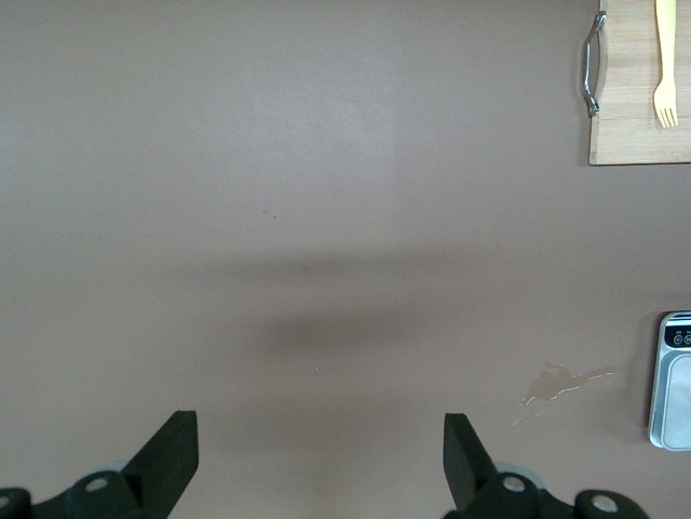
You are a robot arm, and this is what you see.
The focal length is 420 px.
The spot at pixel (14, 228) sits 52.6 centimetres from the camera.
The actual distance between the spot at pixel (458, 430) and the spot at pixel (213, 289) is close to 46.7 centimetres.
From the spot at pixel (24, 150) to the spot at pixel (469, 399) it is 66.5 centimetres.
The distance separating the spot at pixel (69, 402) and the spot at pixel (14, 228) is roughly 24.6 centimetres.
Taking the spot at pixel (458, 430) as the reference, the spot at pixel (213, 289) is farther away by 41.5 centimetres.
